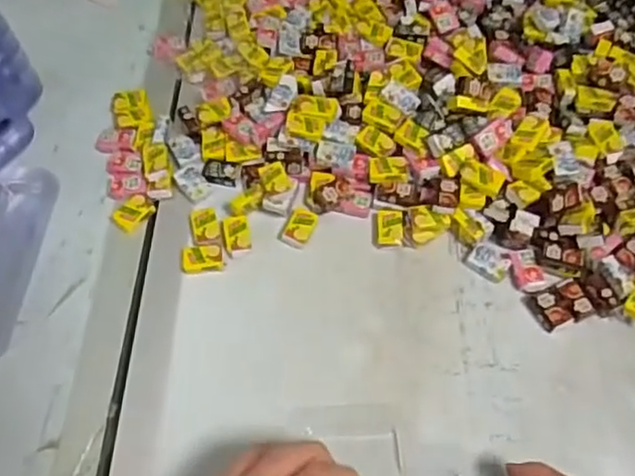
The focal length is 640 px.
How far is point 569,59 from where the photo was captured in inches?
18.77

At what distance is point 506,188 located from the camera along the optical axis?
0.43m

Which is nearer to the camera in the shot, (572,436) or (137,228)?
(572,436)

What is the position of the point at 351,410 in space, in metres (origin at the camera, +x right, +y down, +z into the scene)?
(0.020, 0.102, 0.383)

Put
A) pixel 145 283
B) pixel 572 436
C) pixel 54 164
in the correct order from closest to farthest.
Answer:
pixel 572 436, pixel 145 283, pixel 54 164

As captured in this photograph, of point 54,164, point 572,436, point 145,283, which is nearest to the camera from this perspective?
point 572,436

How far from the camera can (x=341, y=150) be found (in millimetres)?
447

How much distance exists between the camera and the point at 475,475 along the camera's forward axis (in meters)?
0.37

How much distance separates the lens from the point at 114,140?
0.47 metres

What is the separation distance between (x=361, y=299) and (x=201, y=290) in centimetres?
10.4

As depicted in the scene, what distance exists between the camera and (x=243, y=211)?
1.427 ft

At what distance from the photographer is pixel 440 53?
1.579 feet

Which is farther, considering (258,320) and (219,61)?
(219,61)

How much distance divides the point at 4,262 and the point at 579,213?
0.38 m

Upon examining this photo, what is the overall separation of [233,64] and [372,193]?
155 mm

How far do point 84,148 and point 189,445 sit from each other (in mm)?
240

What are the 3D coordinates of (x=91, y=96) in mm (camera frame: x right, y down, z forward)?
(-181, -113, 510)

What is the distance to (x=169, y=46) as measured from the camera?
20.47 inches

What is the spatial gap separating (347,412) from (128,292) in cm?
16.1

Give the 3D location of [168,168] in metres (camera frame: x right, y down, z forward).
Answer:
(-0.105, -0.049, 0.451)

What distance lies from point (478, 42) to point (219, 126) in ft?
0.67

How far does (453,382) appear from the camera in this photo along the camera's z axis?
0.39 meters

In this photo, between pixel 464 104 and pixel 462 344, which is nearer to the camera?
pixel 462 344
